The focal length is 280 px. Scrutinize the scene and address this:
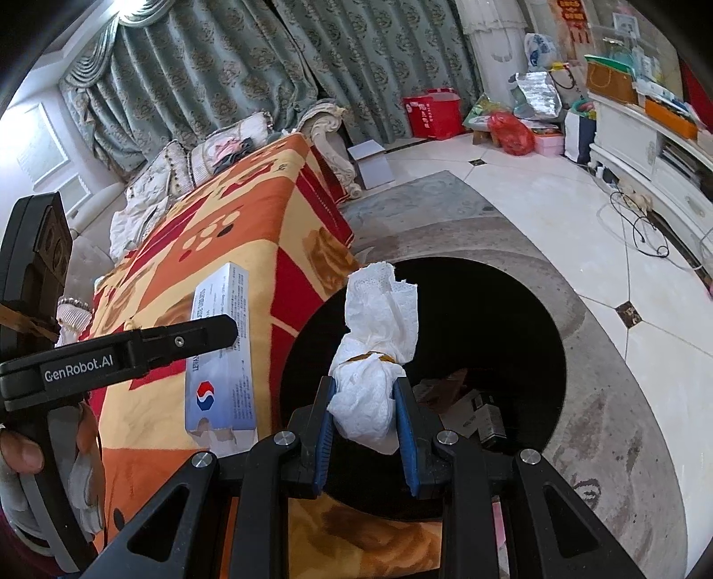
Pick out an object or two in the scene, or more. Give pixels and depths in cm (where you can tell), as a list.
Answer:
- bin (490,321)
- crumpled white tissue (379,338): 12.6 cm
- round grey rug (601,427)

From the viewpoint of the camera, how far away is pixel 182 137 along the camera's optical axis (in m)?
1.381

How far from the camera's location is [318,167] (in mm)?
823

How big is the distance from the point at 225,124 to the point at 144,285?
1588 millimetres

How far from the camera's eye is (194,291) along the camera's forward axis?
0.328 m

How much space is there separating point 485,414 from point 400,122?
214.0 centimetres

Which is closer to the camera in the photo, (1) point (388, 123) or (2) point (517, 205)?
(2) point (517, 205)

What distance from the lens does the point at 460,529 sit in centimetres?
4.3

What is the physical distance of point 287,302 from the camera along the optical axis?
311 millimetres

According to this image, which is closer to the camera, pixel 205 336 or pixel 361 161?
pixel 205 336

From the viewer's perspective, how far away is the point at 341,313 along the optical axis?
246 millimetres

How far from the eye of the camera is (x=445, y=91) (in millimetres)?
1454

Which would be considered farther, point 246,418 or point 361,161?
point 361,161

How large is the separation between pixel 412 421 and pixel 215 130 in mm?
2133

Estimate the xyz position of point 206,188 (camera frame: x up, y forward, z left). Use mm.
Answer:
(480, 833, 568)

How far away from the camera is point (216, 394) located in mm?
139

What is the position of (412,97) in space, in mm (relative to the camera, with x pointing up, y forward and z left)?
(1600, 1508, -392)

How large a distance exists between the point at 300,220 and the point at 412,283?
30.6 cm
